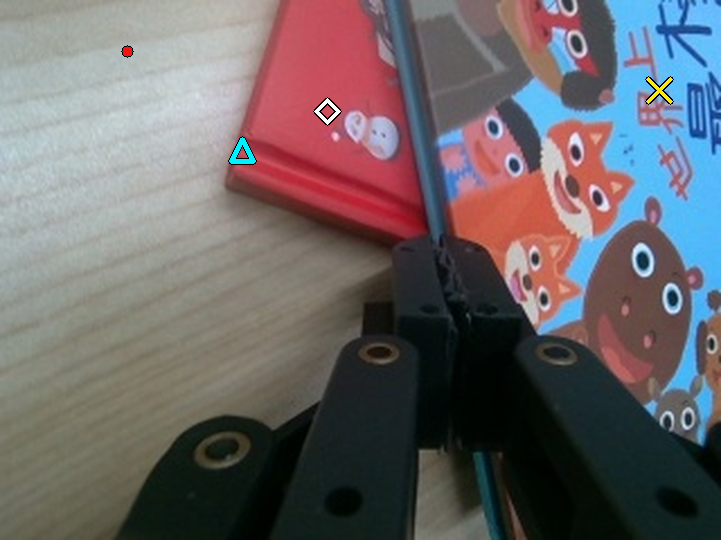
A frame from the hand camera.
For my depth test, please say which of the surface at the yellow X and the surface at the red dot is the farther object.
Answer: The farther one is the surface at the yellow X.
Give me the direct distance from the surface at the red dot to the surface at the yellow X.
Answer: Straight line: 147 millimetres.
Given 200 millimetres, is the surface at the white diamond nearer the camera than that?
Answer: Yep.
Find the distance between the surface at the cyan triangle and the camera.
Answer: That's 95 millimetres.
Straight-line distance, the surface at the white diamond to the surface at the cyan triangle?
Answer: approx 20 millimetres
